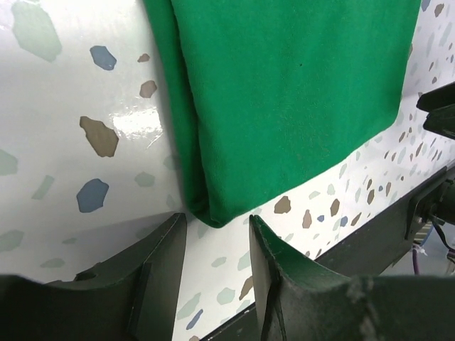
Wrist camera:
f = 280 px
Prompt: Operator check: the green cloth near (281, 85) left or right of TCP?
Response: right

